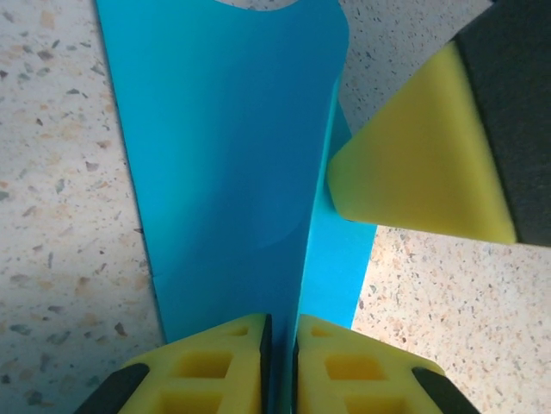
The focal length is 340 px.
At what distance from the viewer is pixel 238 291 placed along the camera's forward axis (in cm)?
10.2

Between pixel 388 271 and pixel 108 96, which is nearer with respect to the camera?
pixel 108 96

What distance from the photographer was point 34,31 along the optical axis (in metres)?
0.090

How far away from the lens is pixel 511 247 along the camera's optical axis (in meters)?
0.215

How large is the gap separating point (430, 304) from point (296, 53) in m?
0.126

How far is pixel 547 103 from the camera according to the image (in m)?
0.050

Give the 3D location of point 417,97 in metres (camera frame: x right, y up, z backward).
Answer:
(0.026, 0.020, -0.062)

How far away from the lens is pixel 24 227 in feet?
0.254

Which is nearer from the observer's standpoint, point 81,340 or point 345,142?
point 81,340

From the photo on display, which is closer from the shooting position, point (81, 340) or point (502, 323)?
point (81, 340)

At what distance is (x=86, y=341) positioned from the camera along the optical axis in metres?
0.078

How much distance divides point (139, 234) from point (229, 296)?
0.103 ft

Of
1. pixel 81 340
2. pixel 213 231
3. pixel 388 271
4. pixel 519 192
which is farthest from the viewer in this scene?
pixel 388 271

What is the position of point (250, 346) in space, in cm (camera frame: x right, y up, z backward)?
(-0.5, -2.9, -7.0)

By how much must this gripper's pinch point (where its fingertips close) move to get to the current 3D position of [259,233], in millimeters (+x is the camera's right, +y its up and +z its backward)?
(-7, 25, -19)

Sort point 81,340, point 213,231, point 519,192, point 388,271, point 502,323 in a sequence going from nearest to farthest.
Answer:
point 519,192 < point 81,340 < point 213,231 < point 388,271 < point 502,323

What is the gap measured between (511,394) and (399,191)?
0.170 m

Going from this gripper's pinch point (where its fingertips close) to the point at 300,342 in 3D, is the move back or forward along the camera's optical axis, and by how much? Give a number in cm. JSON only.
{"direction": "back", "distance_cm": 2.1}

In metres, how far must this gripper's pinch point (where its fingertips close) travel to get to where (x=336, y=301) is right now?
0.038

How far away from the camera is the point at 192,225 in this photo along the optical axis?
3.93 inches

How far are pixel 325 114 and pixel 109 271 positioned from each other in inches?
3.73

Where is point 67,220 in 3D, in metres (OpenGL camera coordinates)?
(-0.052, -0.003, -0.083)

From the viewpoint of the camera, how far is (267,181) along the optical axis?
119 mm

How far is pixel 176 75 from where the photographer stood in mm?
110

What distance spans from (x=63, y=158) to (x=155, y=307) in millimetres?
46

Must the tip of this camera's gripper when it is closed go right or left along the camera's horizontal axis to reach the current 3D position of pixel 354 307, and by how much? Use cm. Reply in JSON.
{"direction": "right", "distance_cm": 2.9}

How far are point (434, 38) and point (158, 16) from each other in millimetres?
202
